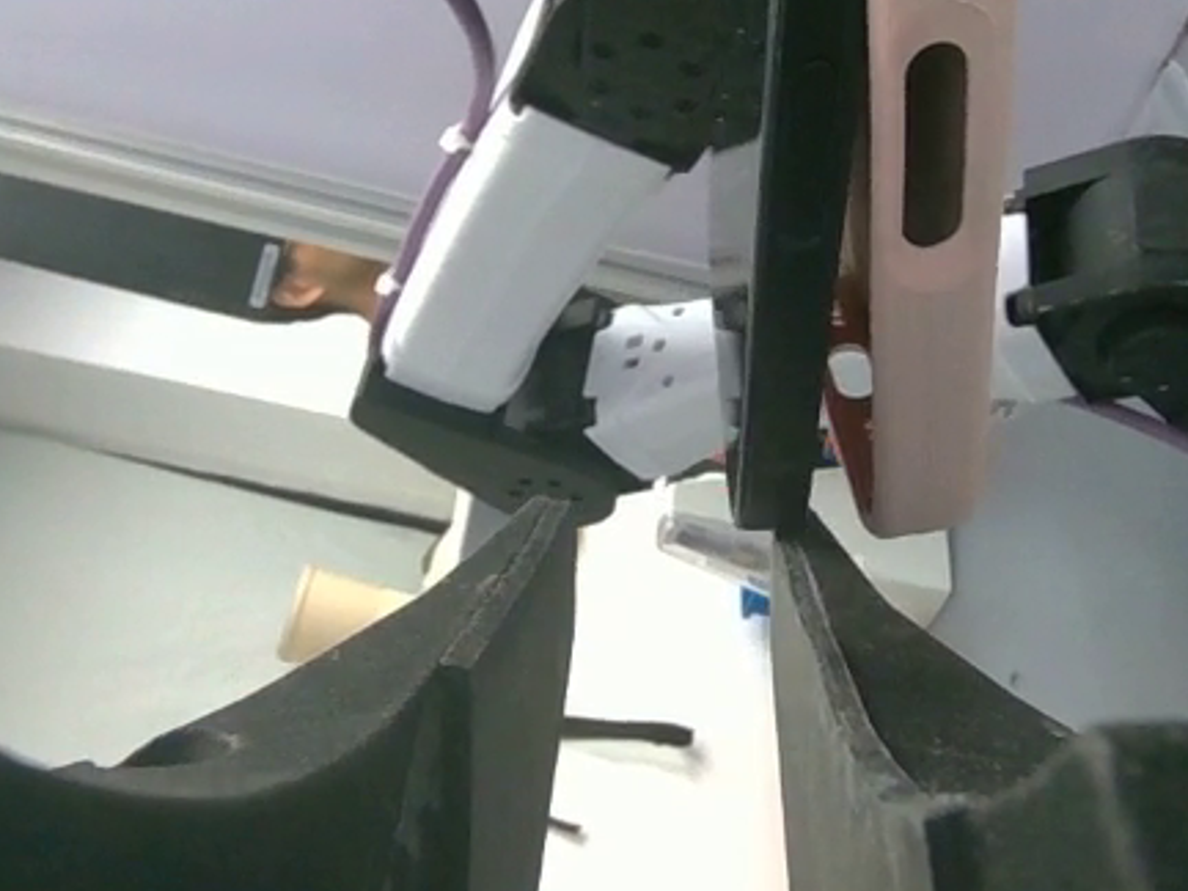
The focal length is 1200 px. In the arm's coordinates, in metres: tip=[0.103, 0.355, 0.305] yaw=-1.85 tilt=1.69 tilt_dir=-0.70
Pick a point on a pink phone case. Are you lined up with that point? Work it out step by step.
Pink phone case: pixel (939, 213)
Going straight down, the gripper lands: right of the image
Error right in the image ≈ 0.051 m, after correcting for the viewing angle (in raw pixels, the point is left of the landing spot)
Error up in the image ≈ -0.015 m
Image right, in the arm's axes = (cos(yaw), sin(yaw)) = (cos(-1.85), sin(-1.85)) = (-0.276, -0.961)
Image up, in the arm's axes = (-sin(yaw), cos(yaw)) = (0.961, -0.276)
Move = error right · image right + error up · image up = 0.051 · (-0.276, -0.961) + (-0.015) · (0.961, -0.276) = (-0.028, -0.045) m
Goal = tip + move = (0.103, 0.355) + (-0.028, -0.045) = (0.075, 0.310) m
Length of the move = √((-0.028)² + (-0.045)²) = 0.053 m
Lined up (within 0.02 m)? 0.053 ≥ 0.02, so no
